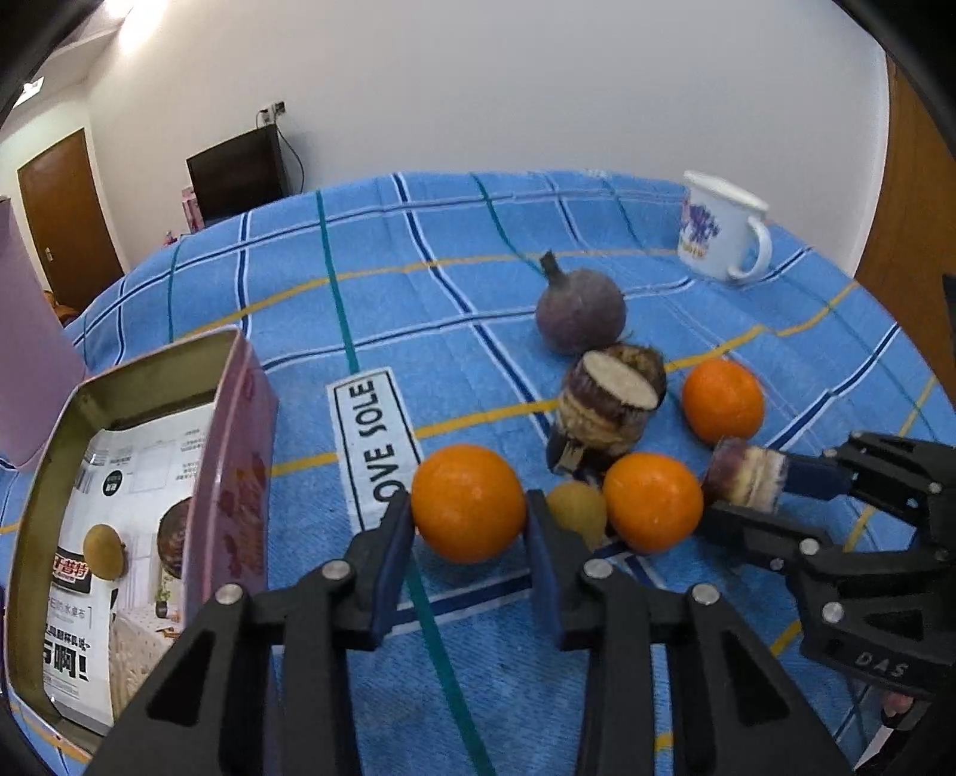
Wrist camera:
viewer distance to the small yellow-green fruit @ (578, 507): 11.5 centimetres
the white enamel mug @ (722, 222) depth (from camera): 25.1 centimetres
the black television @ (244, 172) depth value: 123.3 centimetres
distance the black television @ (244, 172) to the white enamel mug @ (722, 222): 189.7 centimetres
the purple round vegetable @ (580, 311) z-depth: 17.4 centimetres
